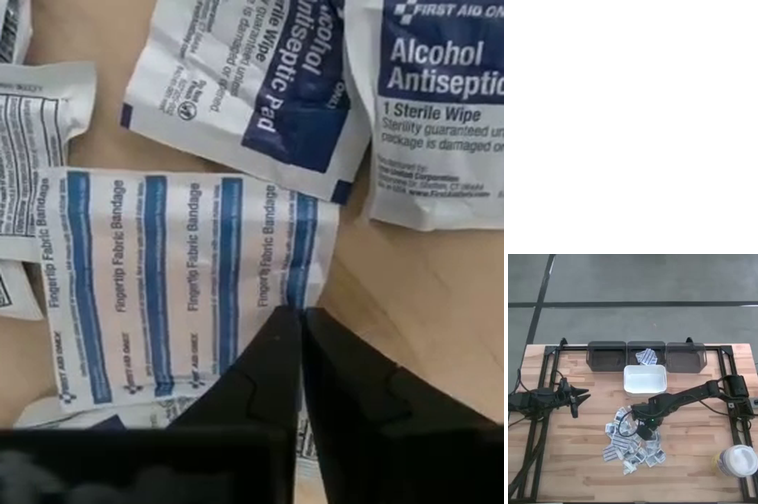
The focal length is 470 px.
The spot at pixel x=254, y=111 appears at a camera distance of 8.9 centimetres.
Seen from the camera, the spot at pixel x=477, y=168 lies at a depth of 8.4 centimetres.
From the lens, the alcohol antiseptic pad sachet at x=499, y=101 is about 7.9 centimetres away.
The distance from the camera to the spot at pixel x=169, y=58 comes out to 9.0 centimetres.
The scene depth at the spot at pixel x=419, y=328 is 10.3 centimetres.
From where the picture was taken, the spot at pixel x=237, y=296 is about 10.5 centimetres away.
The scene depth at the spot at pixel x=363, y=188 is 9.6 centimetres.
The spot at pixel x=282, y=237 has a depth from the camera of 9.7 centimetres.
